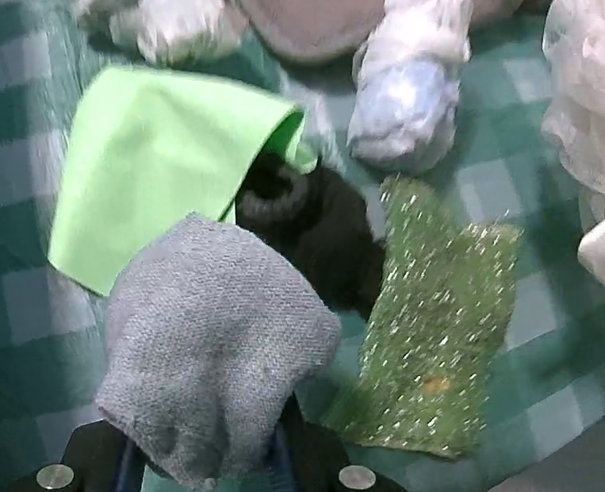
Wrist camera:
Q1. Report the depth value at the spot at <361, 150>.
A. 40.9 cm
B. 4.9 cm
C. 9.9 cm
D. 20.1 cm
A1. D

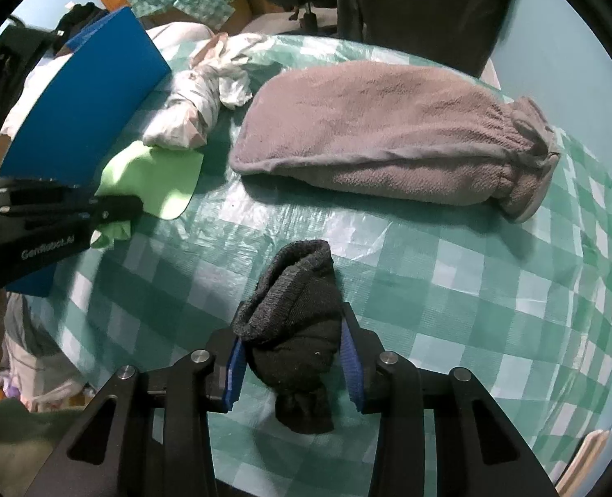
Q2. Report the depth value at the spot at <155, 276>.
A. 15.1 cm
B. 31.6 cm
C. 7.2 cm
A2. A

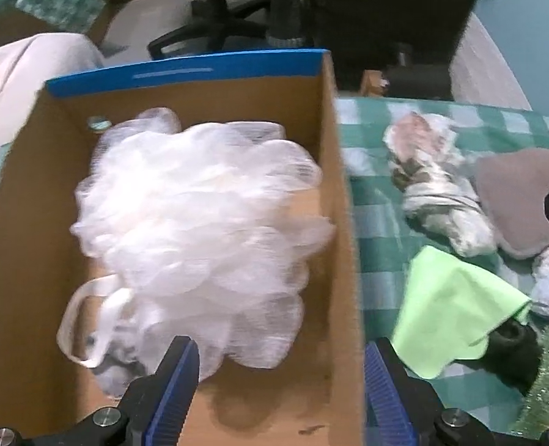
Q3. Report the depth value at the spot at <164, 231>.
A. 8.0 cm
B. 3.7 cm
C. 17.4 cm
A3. C

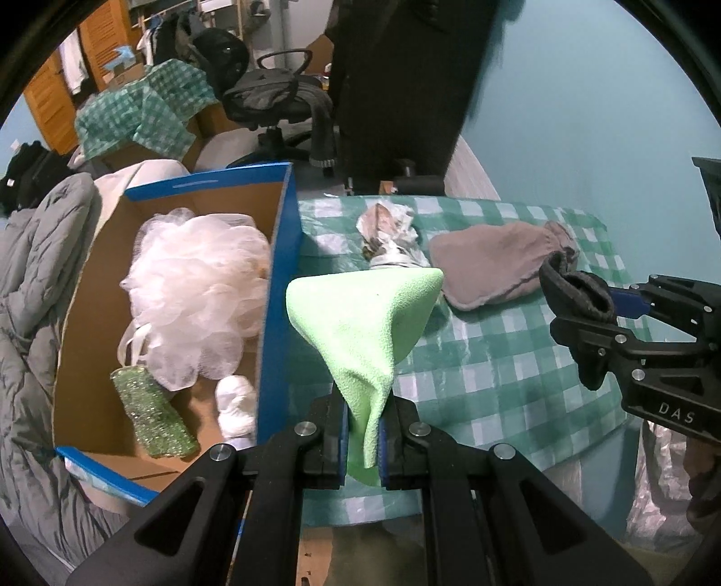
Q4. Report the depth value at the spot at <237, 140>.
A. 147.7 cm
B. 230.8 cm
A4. A

